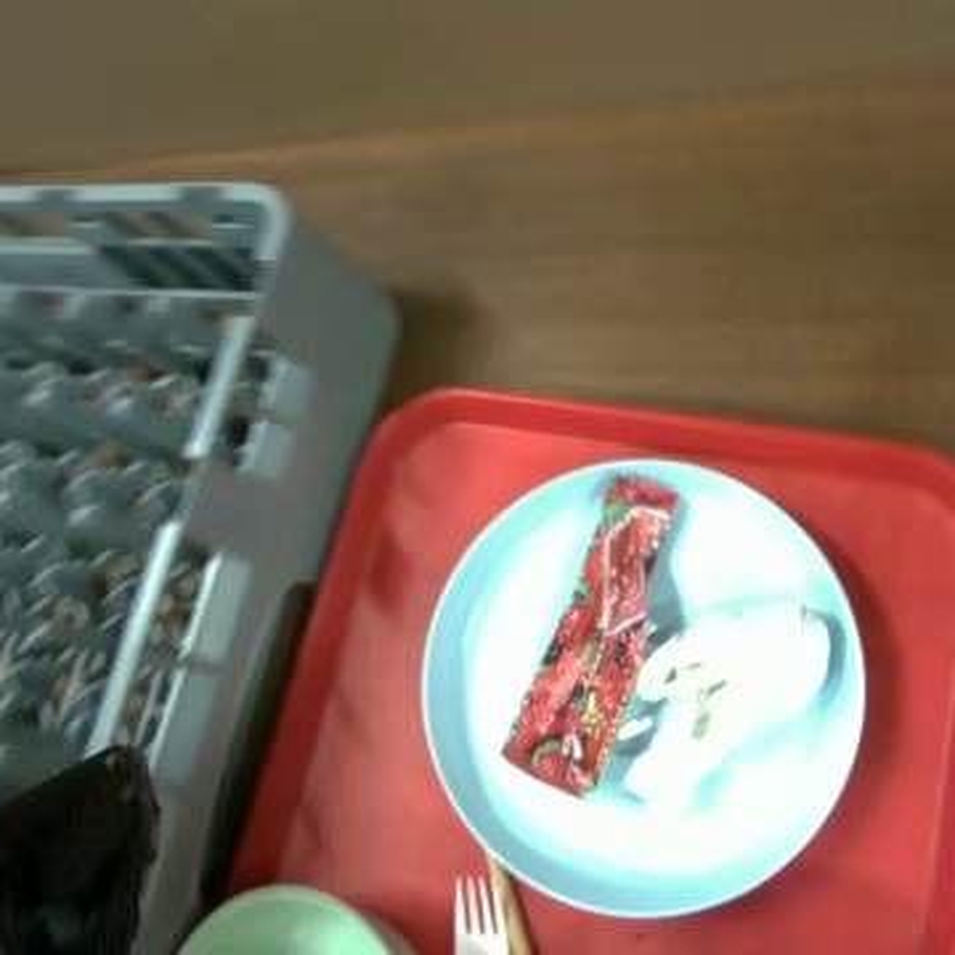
Would the gripper have to move left or right to meet the plate located at column 518, row 770?
left
What forward advance puts the fingertips level with the plate located at column 518, row 770 in inches?
8 inches
